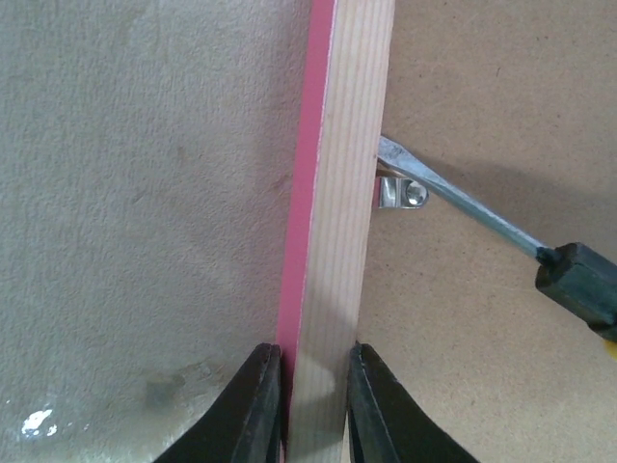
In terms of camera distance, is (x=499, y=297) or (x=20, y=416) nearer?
(x=20, y=416)

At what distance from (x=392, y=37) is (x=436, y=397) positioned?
0.10 metres

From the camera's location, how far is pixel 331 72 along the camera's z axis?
8.1cm

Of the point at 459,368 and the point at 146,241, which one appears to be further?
the point at 459,368

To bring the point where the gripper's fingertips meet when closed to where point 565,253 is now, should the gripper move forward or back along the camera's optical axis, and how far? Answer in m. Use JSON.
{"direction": "back", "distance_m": 0.017}

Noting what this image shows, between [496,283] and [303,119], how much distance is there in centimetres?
7.3

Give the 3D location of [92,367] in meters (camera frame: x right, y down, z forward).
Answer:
(-0.052, 0.032, 0.089)

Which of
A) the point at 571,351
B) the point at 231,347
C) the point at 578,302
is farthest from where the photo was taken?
the point at 571,351

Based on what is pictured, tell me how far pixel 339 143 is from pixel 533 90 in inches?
2.52

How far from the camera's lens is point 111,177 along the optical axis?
86 mm

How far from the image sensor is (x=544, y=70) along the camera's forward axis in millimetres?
105

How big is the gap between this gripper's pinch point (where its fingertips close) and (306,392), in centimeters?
1.1

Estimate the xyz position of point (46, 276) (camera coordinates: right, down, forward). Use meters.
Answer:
(-0.059, 0.010, 0.084)

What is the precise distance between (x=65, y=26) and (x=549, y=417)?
0.17 m

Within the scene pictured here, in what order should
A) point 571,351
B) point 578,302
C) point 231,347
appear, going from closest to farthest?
point 578,302 < point 231,347 < point 571,351

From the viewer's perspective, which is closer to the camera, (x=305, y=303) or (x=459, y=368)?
(x=305, y=303)

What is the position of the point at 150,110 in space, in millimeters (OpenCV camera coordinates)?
(-37, -28, 87)

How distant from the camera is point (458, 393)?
0.11m

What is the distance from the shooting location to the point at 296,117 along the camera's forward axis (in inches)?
3.82

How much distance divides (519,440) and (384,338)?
0.200ft

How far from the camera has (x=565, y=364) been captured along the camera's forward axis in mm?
119

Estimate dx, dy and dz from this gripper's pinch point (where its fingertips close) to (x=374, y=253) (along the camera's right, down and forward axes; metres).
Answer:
(0.016, -0.028, 0.005)

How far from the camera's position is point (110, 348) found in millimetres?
89

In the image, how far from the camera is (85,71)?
8.2 centimetres

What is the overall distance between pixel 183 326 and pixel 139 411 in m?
0.02

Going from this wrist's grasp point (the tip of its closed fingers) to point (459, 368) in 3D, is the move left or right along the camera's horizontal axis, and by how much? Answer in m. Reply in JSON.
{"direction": "right", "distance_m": 0.042}

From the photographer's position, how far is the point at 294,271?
0.296 ft
